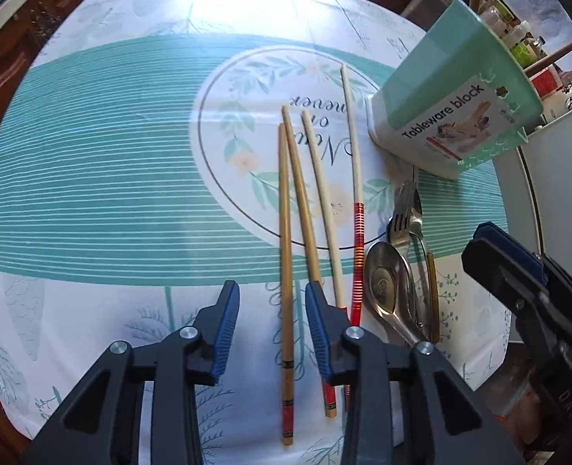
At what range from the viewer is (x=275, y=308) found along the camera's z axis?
5.75 inches

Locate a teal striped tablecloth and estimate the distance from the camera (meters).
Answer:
[123, 164], 0.131 meters

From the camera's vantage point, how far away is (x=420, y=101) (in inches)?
5.18

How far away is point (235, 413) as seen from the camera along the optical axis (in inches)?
4.98

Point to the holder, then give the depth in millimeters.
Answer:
(455, 105), 114 millimeters

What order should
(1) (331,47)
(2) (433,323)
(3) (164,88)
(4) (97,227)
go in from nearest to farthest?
1. (4) (97,227)
2. (3) (164,88)
3. (2) (433,323)
4. (1) (331,47)

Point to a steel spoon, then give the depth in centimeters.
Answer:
[387, 281], 16.7 centimeters

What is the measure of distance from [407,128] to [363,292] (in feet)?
0.431

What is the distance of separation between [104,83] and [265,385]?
0.269m

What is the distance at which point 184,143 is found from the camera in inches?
5.73

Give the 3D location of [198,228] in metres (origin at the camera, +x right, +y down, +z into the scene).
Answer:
(-0.054, -0.002, 0.140)

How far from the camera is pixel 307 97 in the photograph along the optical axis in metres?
0.180

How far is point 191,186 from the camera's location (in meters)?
0.143

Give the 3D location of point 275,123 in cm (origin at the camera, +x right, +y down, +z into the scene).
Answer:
(-0.8, -8.1, 16.6)

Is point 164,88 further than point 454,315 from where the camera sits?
No

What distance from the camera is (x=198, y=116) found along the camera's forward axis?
0.495 feet

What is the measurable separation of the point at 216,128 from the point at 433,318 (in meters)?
0.235

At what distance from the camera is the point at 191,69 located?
15.5cm

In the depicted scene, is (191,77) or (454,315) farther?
(454,315)

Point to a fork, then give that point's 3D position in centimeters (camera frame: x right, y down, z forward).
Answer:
(402, 214), at (9.1, -1.3, 17.1)

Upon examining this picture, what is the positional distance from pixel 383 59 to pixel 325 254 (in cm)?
26.1
